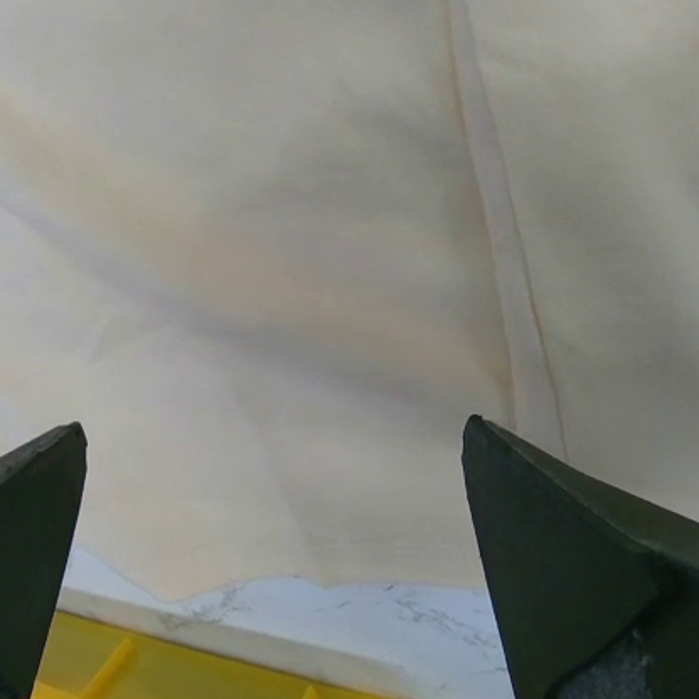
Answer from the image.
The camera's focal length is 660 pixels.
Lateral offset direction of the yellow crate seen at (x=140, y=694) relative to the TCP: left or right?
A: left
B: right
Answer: A
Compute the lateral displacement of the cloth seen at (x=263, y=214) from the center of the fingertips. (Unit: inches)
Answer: left: 0.1 in
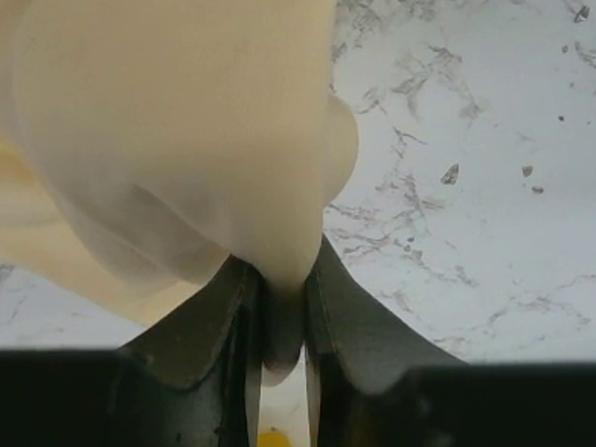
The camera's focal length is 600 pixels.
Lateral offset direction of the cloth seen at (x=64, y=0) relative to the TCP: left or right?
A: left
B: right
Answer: A
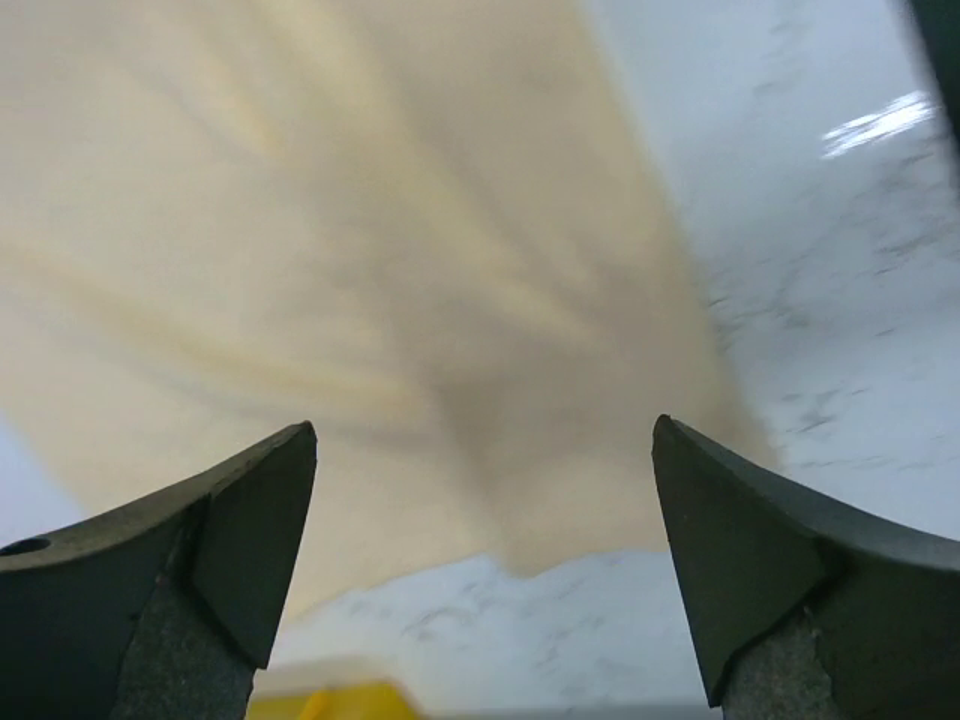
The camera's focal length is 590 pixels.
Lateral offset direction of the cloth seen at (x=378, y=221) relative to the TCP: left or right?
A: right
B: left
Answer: B
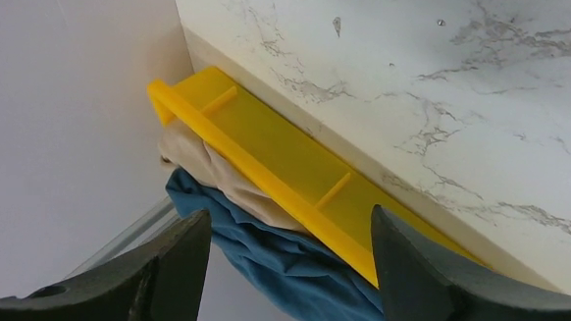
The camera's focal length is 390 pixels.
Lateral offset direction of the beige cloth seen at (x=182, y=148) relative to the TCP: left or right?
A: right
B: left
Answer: B
